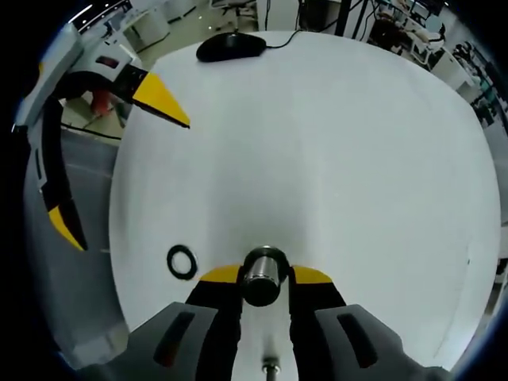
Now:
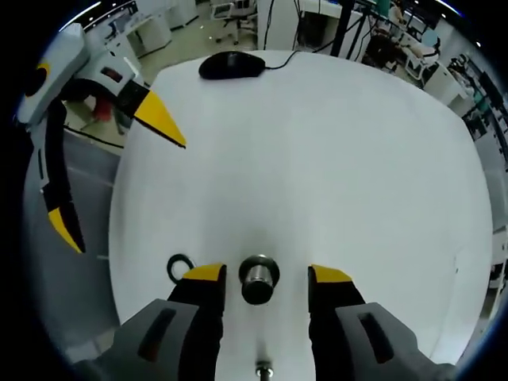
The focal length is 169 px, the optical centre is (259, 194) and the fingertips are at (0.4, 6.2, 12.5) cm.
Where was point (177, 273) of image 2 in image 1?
[178, 265]
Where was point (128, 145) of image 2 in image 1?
[127, 134]
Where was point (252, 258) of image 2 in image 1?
[256, 250]
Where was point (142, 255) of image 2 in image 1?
[143, 247]
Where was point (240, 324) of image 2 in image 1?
[249, 320]
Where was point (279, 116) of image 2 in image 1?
[283, 94]
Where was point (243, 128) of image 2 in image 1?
[246, 109]
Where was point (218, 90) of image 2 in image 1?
[218, 72]
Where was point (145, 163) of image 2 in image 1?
[145, 151]
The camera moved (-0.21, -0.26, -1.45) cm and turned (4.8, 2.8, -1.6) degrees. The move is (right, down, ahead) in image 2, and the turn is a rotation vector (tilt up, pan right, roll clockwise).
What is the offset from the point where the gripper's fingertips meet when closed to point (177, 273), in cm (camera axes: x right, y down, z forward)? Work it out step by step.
Same point in image 1: (178, 265)
Lens distortion: too large to triangulate
Depth ~ 14.8 cm
Right of the camera ~ -8.6 cm
Down from the camera ~ 8.3 cm
Offset = (right, down, depth) - fingertips = (-8.6, 8.3, 14.8) - (0.4, 6.2, 12.5) = (-9.0, 2.1, 2.3) cm
If I closed now, would that point be between the fingertips? no
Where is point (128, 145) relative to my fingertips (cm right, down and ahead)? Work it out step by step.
Same point in image 1: (127, 134)
Lens distortion: too large to triangulate
Depth ~ 19.7 cm
Right of the camera ~ -20.5 cm
Down from the camera ~ -7.6 cm
Offset = (right, down, depth) - fingertips = (-20.5, -7.6, 19.7) - (0.4, 6.2, 12.5) = (-20.9, -13.8, 7.2) cm
If I closed now, would that point be between the fingertips? no
